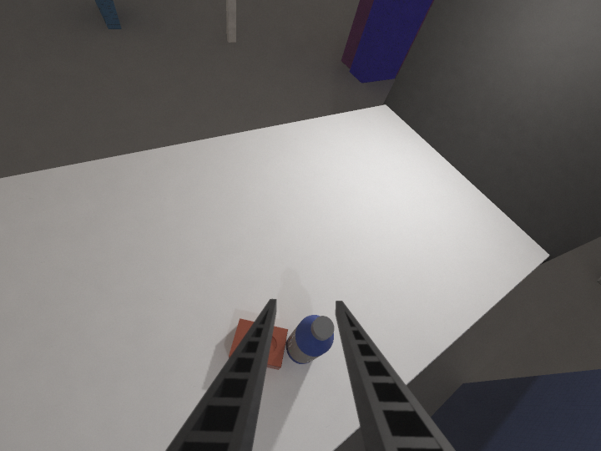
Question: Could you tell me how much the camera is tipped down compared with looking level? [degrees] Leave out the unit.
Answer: 54

